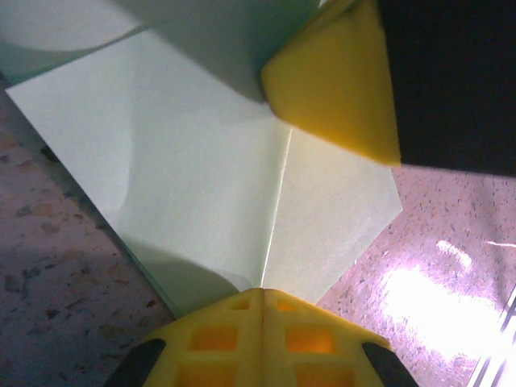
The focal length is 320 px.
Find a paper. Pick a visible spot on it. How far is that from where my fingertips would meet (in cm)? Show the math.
Where the fingertips would meet: at (262, 308), depth ≈ 9.3 cm
Paper: at (158, 121), depth ≈ 7.2 cm
Forward = object depth − fingertip depth = 7.2 − 9.3 = -2.1 cm
Right of the fingertips ≈ -2.4 cm
Down from the fingertips ≈ -5.1 cm
Distance = √(forward² + right² + down²) = √((-2.1)² + (-2.4)² + (-5.1)²) = 6.0 cm
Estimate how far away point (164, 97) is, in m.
0.072
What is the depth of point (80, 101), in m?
0.063
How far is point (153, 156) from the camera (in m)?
0.072
